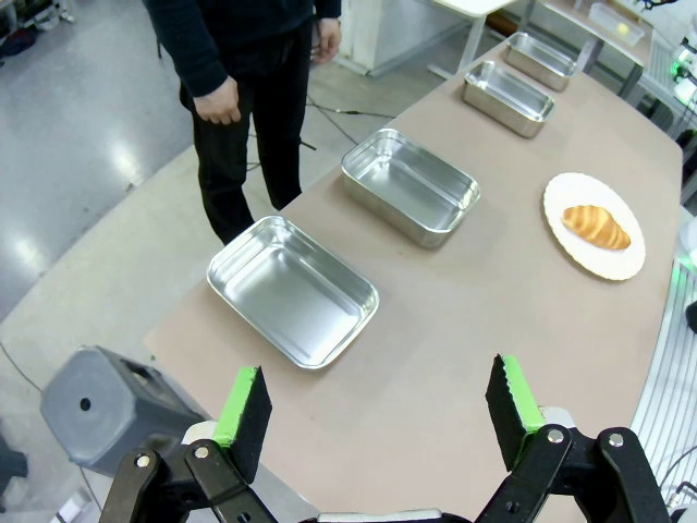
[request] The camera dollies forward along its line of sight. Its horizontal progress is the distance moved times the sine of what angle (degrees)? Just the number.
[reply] 30
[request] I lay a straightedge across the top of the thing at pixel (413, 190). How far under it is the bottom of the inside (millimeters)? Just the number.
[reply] 53
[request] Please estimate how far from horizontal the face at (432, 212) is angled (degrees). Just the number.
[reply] 1
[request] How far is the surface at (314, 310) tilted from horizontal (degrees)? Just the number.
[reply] 1
